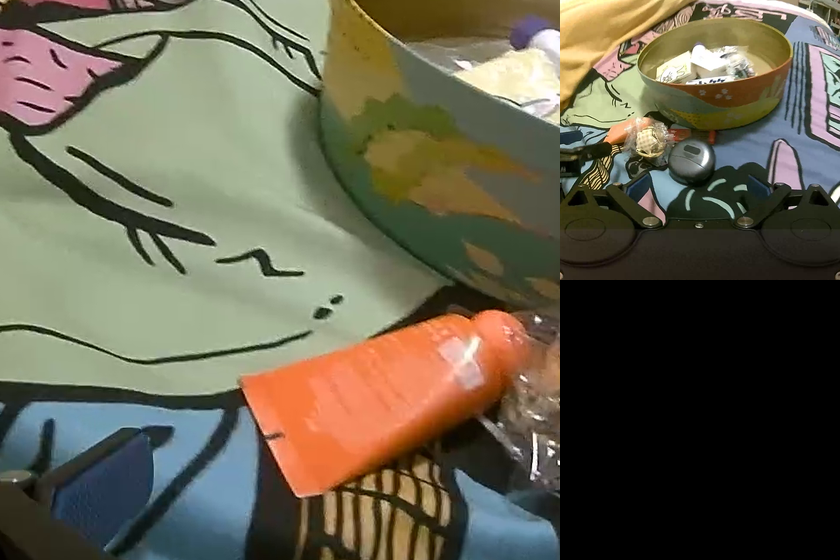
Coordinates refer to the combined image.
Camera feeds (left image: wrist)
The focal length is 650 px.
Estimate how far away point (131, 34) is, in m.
0.34
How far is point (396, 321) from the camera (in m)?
0.24
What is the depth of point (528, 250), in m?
0.24
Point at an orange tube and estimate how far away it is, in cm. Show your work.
Location: (380, 396)
Endpoints: (266, 441), (528, 359)
Span in pixels = sqrt((528 - 266)^2 + (441 - 359)^2) = 275 px
True span ≈ 8.9 cm
Depth = focal length * true span / span in pixels = 650 * 8.9 / 275 = 21.0 cm
